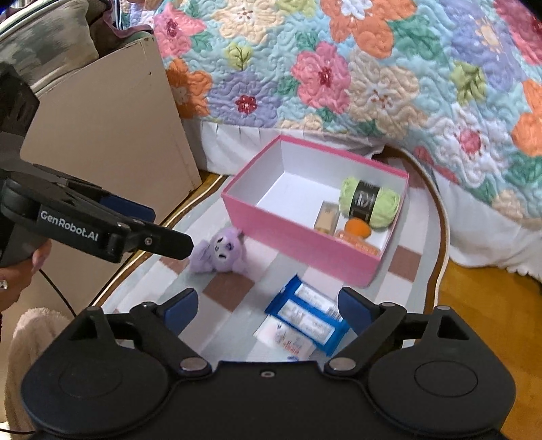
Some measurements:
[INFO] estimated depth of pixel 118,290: 44.3 cm
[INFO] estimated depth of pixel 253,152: 57.0 cm
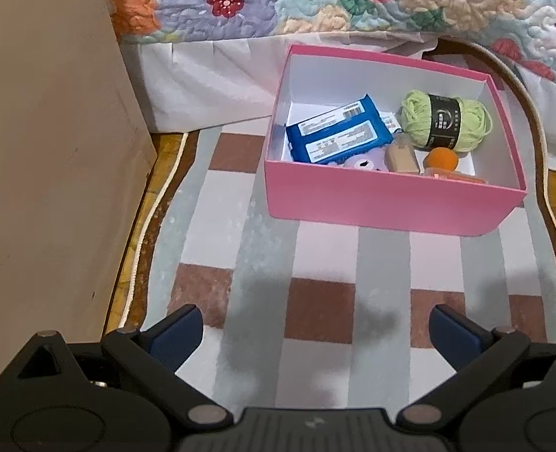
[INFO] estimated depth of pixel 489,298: 37.6 cm
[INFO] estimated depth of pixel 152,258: 41.1 cm
